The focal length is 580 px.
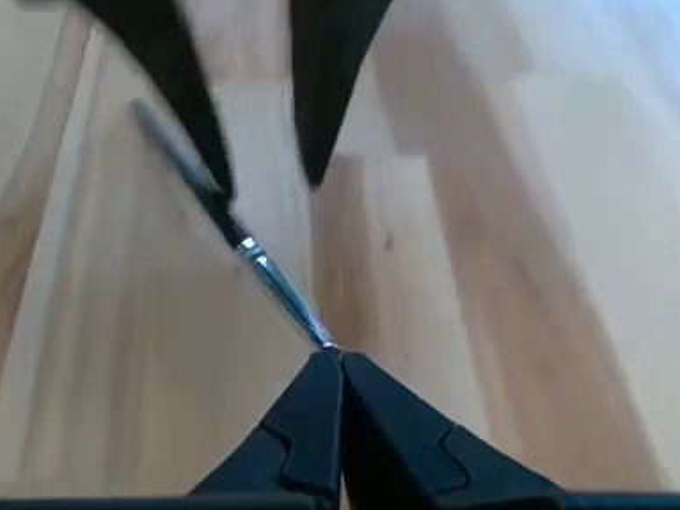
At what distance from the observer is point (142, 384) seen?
0.151 meters

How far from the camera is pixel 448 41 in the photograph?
0.264m

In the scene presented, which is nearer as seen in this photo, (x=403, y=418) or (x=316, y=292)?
(x=403, y=418)

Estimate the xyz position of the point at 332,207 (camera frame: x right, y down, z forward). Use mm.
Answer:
(-3, -16, 197)

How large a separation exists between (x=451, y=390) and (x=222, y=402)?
63mm

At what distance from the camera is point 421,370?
16.4 centimetres

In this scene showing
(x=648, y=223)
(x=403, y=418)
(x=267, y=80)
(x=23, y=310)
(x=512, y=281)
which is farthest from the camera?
(x=267, y=80)

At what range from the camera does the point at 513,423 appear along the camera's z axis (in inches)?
6.22

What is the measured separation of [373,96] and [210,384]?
0.449 feet

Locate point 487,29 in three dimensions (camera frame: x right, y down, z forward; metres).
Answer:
(0.067, -0.103, 0.274)

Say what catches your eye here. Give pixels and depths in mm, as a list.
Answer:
- thin makeup brush (281, 286): 175 mm

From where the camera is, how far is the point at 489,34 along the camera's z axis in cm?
27.1

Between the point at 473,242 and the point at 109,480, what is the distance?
0.430 feet

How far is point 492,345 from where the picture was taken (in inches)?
6.77

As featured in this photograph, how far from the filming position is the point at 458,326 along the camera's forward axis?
0.174 metres

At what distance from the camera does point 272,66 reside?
0.240 meters

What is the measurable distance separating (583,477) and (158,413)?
0.111 meters

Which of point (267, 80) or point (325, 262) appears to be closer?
point (325, 262)
